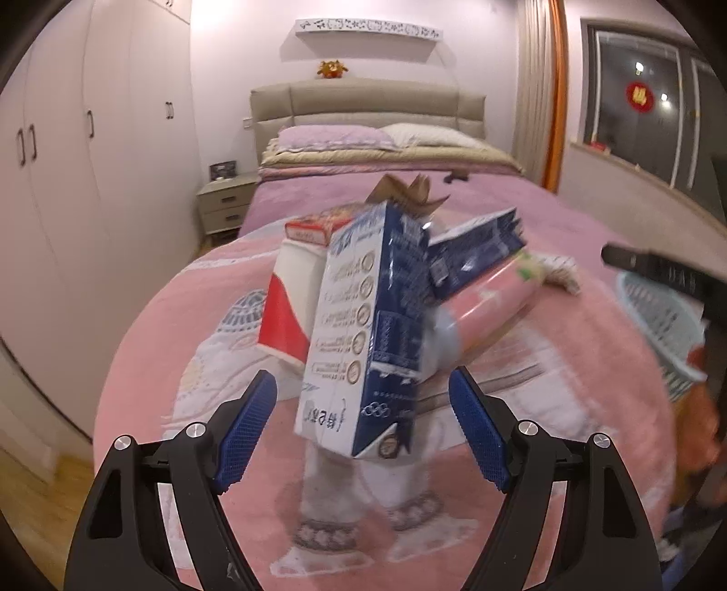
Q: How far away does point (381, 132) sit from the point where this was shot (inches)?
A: 60.7 inches.
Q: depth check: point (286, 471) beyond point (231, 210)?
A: No.
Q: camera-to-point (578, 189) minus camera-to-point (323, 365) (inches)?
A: 59.7 inches.
